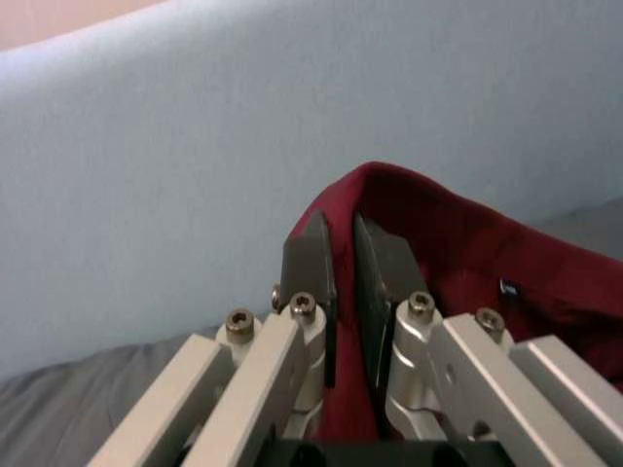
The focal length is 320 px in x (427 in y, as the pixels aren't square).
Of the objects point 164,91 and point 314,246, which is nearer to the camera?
point 314,246

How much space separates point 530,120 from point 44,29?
28.98 inches

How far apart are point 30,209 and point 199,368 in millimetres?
576

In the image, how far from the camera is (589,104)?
495 mm

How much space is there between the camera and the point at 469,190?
52.1 centimetres

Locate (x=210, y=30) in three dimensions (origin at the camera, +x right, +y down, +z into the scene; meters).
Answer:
(-0.133, -0.209, 0.426)

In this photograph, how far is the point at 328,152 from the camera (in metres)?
0.485

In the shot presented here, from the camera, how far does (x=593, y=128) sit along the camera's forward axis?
20.05 inches

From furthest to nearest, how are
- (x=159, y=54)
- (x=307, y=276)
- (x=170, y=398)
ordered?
(x=159, y=54)
(x=307, y=276)
(x=170, y=398)

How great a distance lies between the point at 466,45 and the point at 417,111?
95 mm

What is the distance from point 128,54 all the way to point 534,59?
58.7 centimetres

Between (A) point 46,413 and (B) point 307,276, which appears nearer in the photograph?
(B) point 307,276

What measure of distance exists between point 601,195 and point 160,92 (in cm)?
74.0

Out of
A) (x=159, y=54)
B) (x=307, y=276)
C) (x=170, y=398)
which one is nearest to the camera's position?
(x=170, y=398)

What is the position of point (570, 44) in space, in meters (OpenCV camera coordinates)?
(0.388, -0.213, 0.463)

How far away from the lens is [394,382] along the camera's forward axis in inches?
3.70

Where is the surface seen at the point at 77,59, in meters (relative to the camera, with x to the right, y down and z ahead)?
(-0.321, -0.183, 0.434)

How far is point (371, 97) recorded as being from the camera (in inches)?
18.32

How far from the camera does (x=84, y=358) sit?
55.2 cm

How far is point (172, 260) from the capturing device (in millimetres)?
523

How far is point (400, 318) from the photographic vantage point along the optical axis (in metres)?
0.087

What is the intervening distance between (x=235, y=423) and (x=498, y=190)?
1.906ft

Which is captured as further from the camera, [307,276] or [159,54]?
[159,54]
